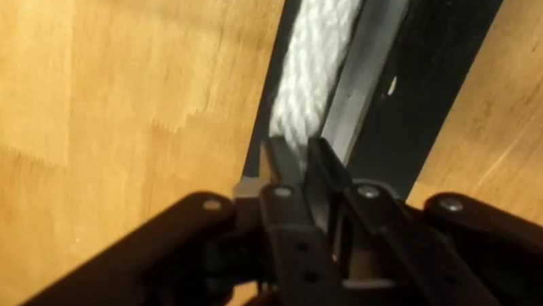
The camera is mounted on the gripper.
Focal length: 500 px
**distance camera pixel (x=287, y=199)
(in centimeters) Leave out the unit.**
12.7

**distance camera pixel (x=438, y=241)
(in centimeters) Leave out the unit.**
10.7

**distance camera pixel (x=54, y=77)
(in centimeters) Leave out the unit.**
29.3

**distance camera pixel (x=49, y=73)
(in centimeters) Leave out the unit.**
29.3

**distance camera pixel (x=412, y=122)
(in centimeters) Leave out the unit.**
20.0

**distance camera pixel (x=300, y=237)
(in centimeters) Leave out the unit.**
10.3

